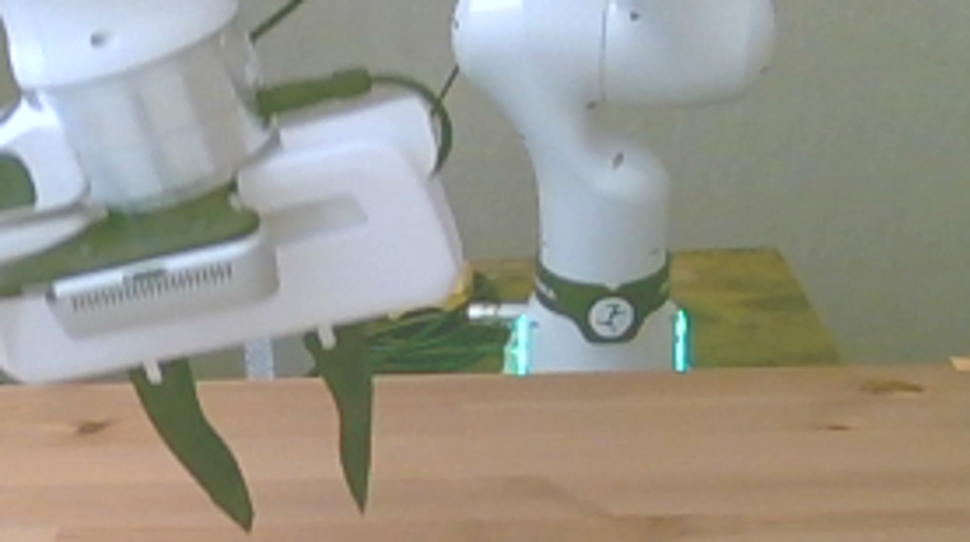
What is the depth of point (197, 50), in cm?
48.9
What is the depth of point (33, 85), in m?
0.495
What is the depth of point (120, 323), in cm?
57.0
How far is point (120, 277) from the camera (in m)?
0.558
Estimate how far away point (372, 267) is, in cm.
54.6
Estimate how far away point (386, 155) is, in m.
0.518
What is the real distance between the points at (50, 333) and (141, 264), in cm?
5.5
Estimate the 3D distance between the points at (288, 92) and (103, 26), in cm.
7.6
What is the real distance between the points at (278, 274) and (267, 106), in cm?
6.6
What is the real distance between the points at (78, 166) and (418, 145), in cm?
12.9
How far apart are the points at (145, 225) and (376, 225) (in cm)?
9.3
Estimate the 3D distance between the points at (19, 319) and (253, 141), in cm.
12.9
